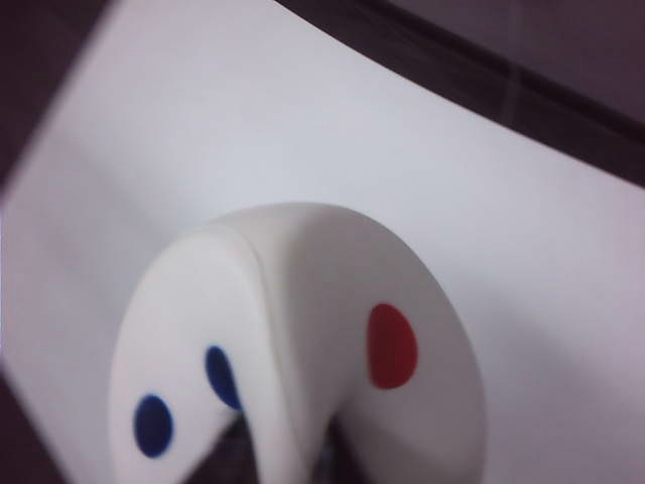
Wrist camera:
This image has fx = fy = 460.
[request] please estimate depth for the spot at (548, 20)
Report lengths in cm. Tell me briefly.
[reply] It's roughly 32.3 cm from the lens.
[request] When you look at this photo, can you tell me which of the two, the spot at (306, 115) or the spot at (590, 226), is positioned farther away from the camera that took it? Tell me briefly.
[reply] The spot at (306, 115) is the more distant one.
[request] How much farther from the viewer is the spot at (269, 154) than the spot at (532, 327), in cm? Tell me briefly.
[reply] My estimate is 11.2 cm.
